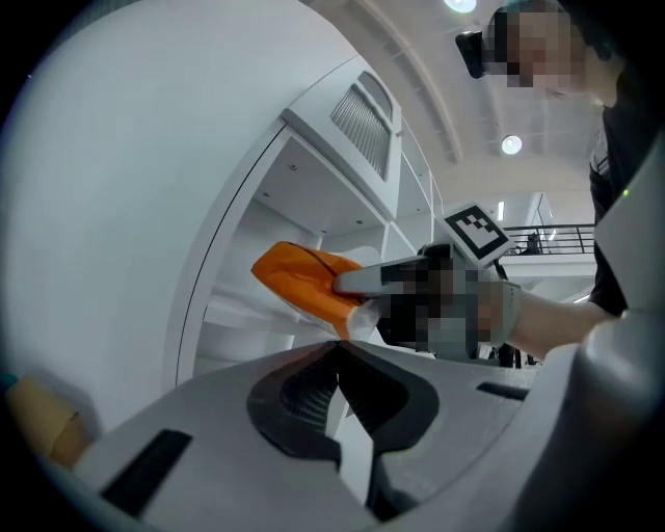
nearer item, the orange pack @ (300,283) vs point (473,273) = point (473,273)
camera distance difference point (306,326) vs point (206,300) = 79 millimeters
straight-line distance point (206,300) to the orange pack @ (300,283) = 99 millimeters
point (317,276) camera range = 180 millimeters
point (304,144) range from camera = 192 millimeters
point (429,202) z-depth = 692 millimeters
